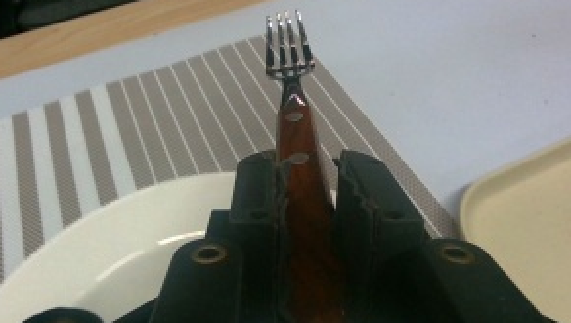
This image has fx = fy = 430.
From the viewpoint of this photo, the point at 528,89 is 29.1 cm away.
The camera sees the point at 20,124 at a depth of 28.9 cm.
Comparing the point at 390,263 and the point at 18,139, the more distant object is the point at 18,139.
Looking at the point at 450,261 and the point at 112,22, what sits nearer the lens is the point at 450,261.
Seen from the camera, the point at 505,192 lies at a depth of 23.5 cm.
